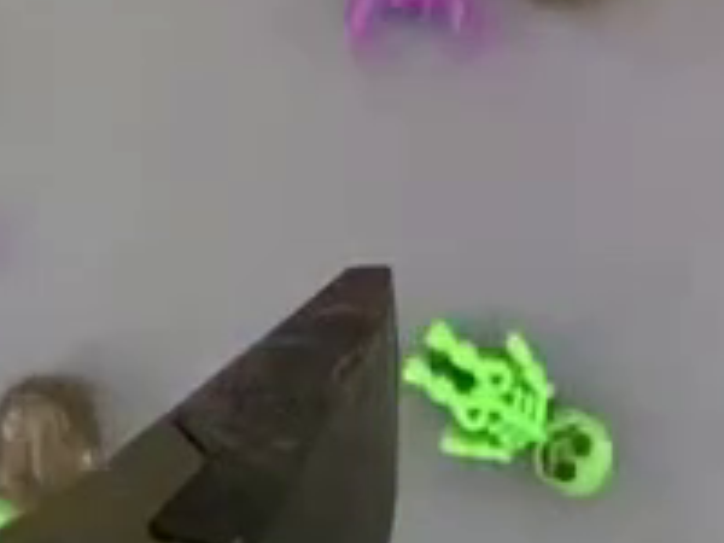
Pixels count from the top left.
Q1. the depth at point 367,226? Answer in inches. Return JSON.
A1. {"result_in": 7.6}

Q2. Let me know the depth of point 504,486. Answer in inches. Return JSON.
A2. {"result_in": 7.5}

Q3. How much is the distance from point 66,407 to point 436,150? Answer in inches. Return JSON.
A3. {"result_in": 2.8}

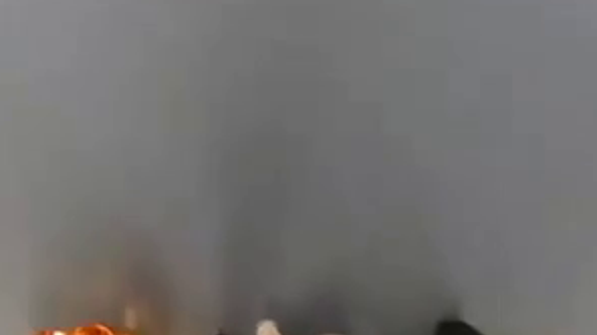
Q4. the depth at point 146,89? Answer in inches. Return JSON.
A4. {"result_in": 3.4}

Q5. Let me know the depth of point 408,182. Answer in inches. Return JSON.
A5. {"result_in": 3.7}

Q6. How much is the distance from point 547,103 to point 408,182? Answer in inches. Return JSON.
A6. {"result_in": 0.8}

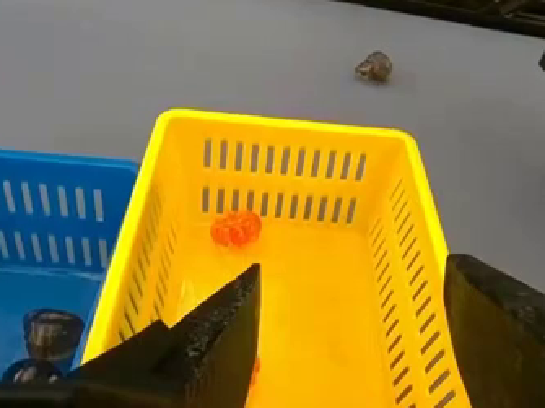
Q7. the depth at point 207,283? Answer in inches. Return JSON.
A7. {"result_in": 9.1}

Q8. Let me know the depth of point 217,374. Answer in inches. Return JSON.
A8. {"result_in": 2.8}

Q9. How much is the distance from point 231,194 to point 503,403? Answer in inches. Return JSON.
A9. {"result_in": 7.1}

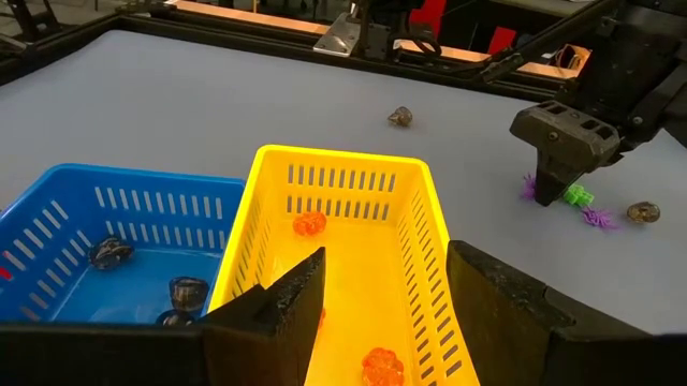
Q10. the depth at point 645,237? Answer in inches. Return JSON.
A10. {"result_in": 11.3}

Q11. Let me know the depth of point 103,142. Answer in inches. Return JSON.
A11. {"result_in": 12.0}

Q12. How much is the distance from point 380,99 to point 78,76? Answer in inches. Return JSON.
A12. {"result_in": 13.3}

